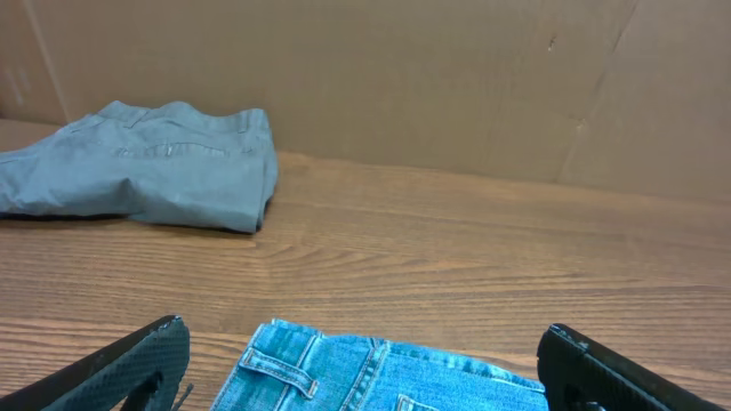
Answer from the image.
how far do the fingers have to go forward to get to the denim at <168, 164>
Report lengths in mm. 331 mm
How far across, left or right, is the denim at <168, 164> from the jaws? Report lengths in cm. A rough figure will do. 23 cm to the left
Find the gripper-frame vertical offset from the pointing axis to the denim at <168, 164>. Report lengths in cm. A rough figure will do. 7 cm down
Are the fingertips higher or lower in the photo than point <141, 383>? higher
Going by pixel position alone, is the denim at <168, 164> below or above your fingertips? above
